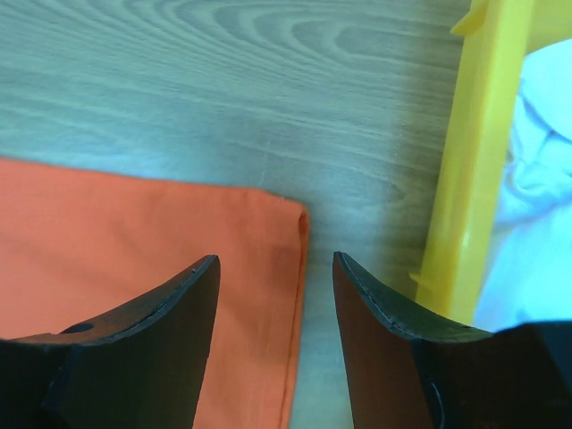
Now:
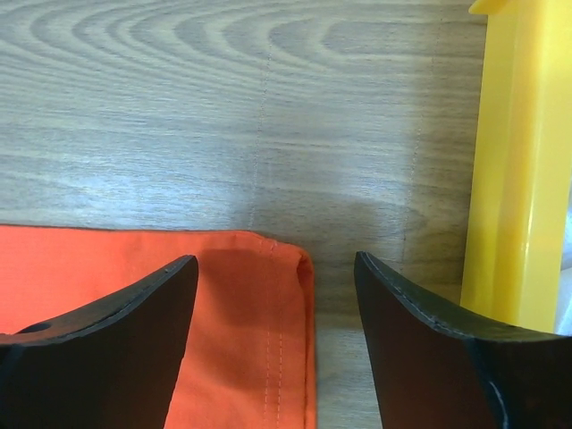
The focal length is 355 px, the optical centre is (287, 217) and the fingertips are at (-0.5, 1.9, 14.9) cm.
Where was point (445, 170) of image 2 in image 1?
[421, 155]
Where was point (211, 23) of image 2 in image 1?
[244, 13]
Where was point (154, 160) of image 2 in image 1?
[183, 121]
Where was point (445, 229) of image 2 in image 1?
[417, 203]
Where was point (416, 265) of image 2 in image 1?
[391, 230]
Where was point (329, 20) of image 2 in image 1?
[342, 24]
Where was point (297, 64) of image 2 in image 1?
[312, 56]
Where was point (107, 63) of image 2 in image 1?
[151, 35]
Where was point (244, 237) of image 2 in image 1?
[255, 194]
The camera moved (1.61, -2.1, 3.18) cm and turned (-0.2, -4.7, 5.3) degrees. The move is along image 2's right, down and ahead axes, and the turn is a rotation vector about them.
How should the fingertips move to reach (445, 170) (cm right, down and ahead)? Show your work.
In image 1: (421, 155)
Lens distortion: small
Corrected for the turn = (421, 155) rotated by (0.2, 4.7, -5.3) degrees = (449, 138)
Parallax in y = 138 - 170 = -32 px
Pixels from centre = 138 - 217 = -79 px
Depth = (focal length · move down - pixels from centre · move ahead) / parallax = (355 · (-2.1) - (-79) · 3.18) / (-32) = (-745.5 - (-251.22)) / (-32) = -494.28 / (-32) = 15.4 cm
Right of the camera = (x - centre x) · depth / focal length = (445 - 287) · 15.4 / 355 = 6.9 cm
Down from the camera = (y - centre y) · depth / focal length = (170 - 217) · 15.4 / 355 = -2.0 cm
From the fingertips = (right, down, depth) - fingertips = (6.9, -2.0, 15.4) - (-0.5, 1.9, 14.9) = (7.4, -3.9, 0.5) cm
Is that point where the fingertips would close? no
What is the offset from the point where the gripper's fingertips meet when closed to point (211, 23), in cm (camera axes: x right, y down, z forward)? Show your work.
In image 1: (244, 13)
Lens distortion: small
Corrected for the turn = (244, 13) rotated by (0.2, 4.7, -5.3) degrees = (255, 17)
Parallax in x = 255 - 211 = 44 px
Pixels from centre = 255 - 287 = -32 px
Depth = (focal length · move right - pixels from centre · move ahead) / parallax = (355 · 1.61 - (-32) · 3.18) / 44 = (571.55 - (-101.76)) / 44 = 673.31 / 44 = 15.3 cm
Right of the camera = (x - centre x) · depth / focal length = (211 - 287) · 15.3 / 355 = -3.3 cm
Down from the camera = (y - centre y) · depth / focal length = (23 - 217) · 15.3 / 355 = -8.4 cm
From the fingertips = (right, down, depth) - fingertips = (-3.3, -8.4, 15.3) - (-0.5, 1.9, 14.9) = (-2.8, -10.3, 0.4) cm
Is that point where the fingertips would close? no
